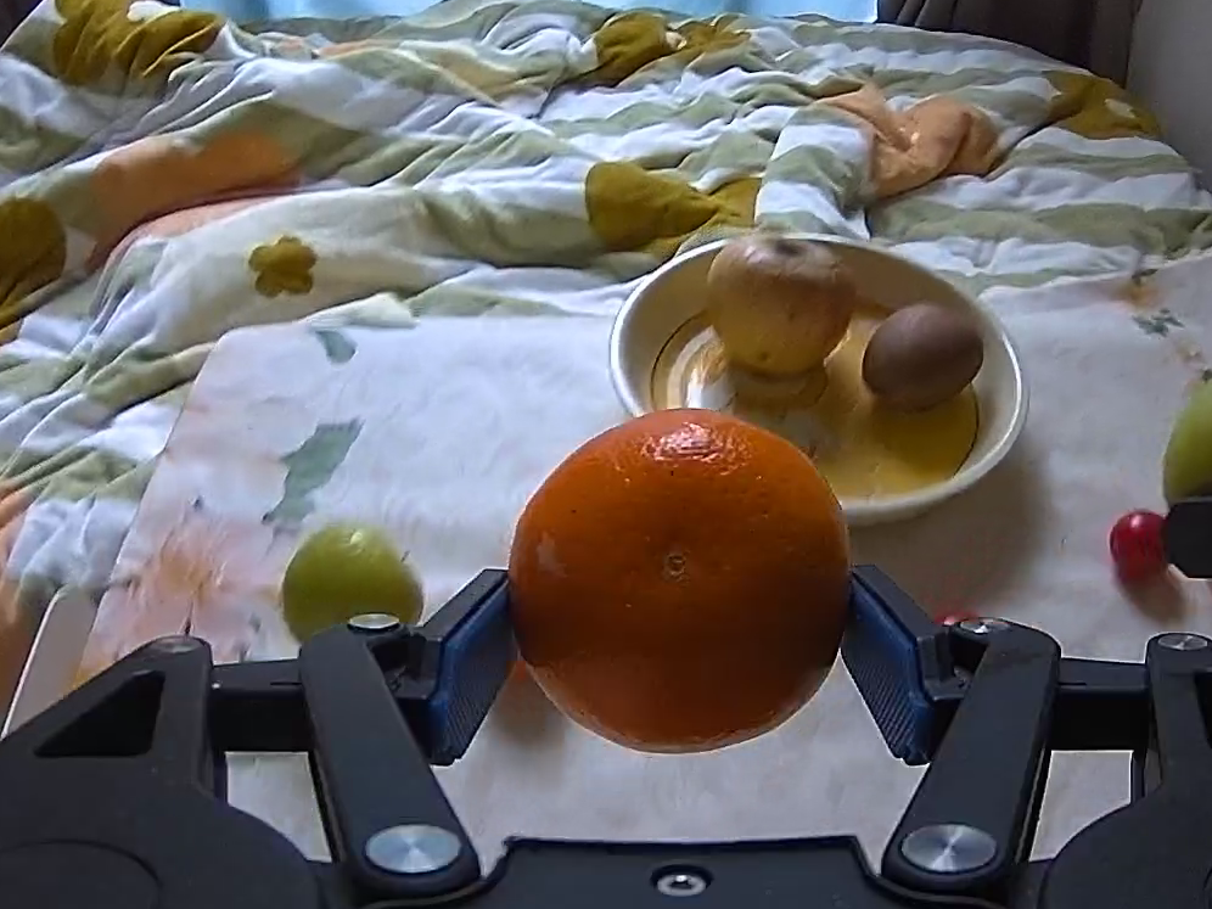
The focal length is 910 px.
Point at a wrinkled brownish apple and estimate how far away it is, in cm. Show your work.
Position in the image: (779, 297)
Opposite edges: (707, 296), (851, 316)
Size in pixels = √((851 - 707)² + (316 - 296)²) = 145 px
Physical size ≈ 6.7 cm
Depth = focal length × physical size / size in pixels = 910 × 6.7 / 145 = 42.0 cm
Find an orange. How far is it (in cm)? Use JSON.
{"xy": [684, 555], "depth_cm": 12.2}
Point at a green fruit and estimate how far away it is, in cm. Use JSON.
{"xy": [347, 572], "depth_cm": 30.4}
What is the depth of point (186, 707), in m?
0.078
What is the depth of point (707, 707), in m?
0.123
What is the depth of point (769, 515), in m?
0.125
